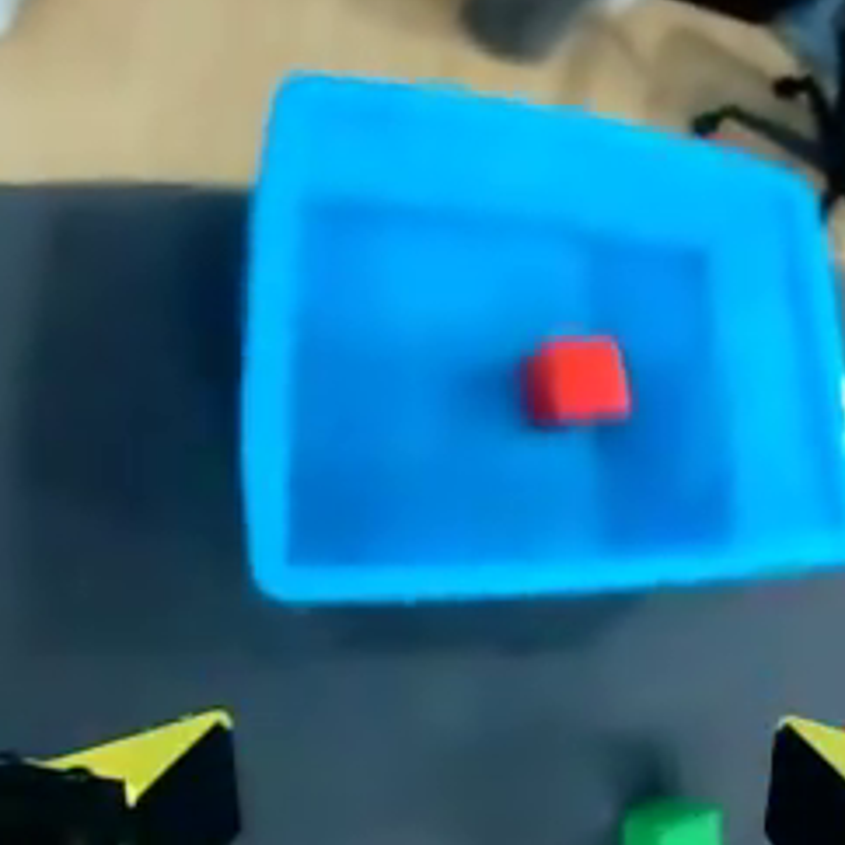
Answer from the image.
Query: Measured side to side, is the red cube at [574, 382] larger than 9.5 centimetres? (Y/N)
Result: N
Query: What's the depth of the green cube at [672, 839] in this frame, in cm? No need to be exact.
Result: 26 centimetres
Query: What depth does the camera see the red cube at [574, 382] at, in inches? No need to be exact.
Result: 11 inches
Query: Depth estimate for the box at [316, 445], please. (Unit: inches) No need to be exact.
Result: 11 inches
